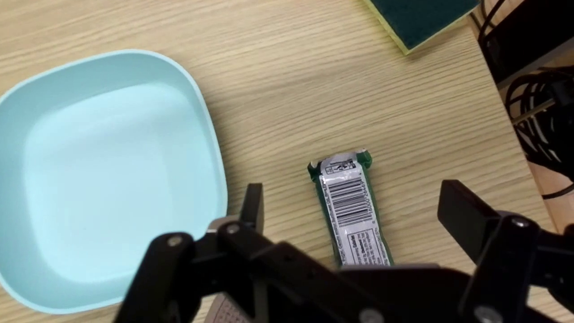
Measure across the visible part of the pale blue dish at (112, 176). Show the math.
Actual span ~ 18.9 cm
Opposite edges: (113, 52), (113, 303)
Apparent span = 303 - 52 = 251 px
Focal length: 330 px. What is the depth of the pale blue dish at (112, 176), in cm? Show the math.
Depth = focal length * actual span / apparent span = 330 * 18.9 / 251 = 24.8 cm
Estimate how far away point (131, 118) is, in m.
0.280
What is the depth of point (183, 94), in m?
0.277
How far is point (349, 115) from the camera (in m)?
0.272
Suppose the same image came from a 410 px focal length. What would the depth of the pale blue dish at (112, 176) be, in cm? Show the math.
Depth = focal length * actual span / apparent span = 410 * 18.9 / 251 = 30.9 cm
